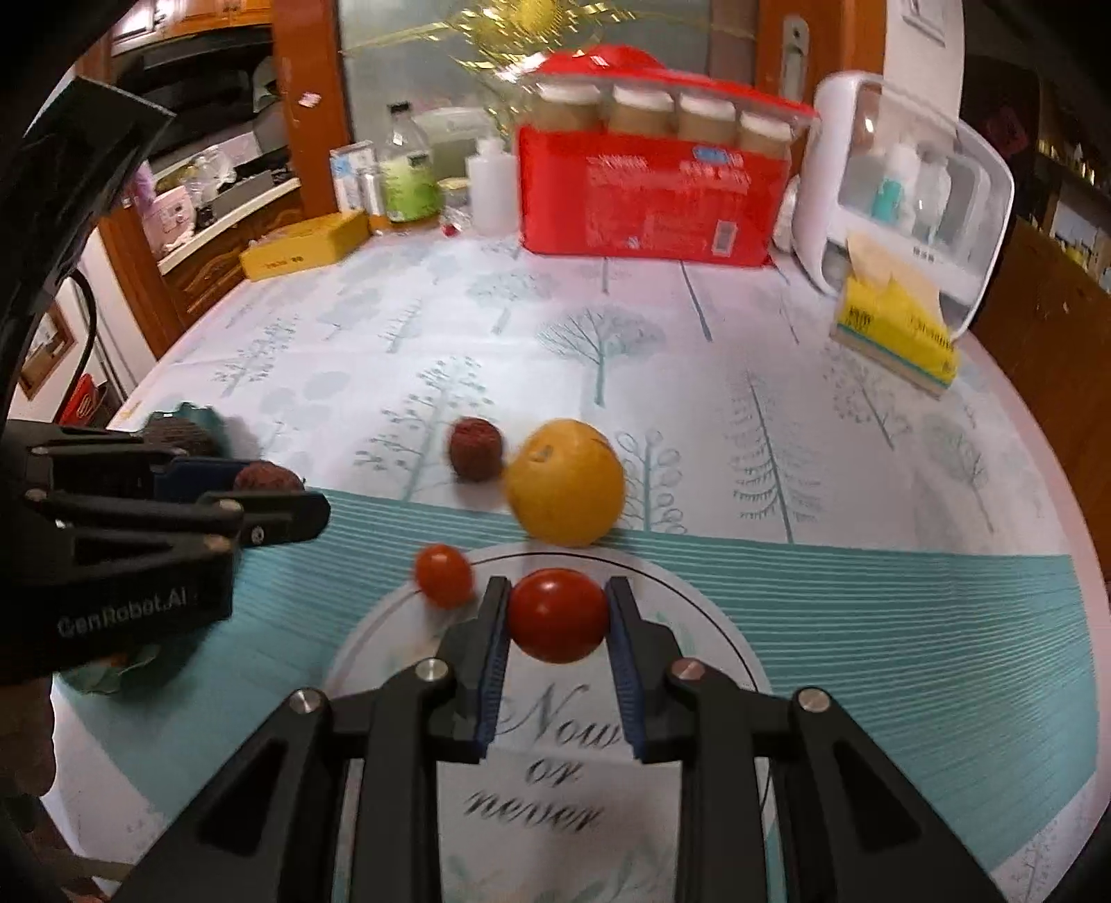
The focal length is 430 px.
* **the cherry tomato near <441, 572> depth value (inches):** 7
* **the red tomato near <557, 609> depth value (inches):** 4
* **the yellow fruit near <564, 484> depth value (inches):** 7
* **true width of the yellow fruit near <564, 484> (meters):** 0.05
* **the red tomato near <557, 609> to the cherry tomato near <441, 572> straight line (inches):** 3
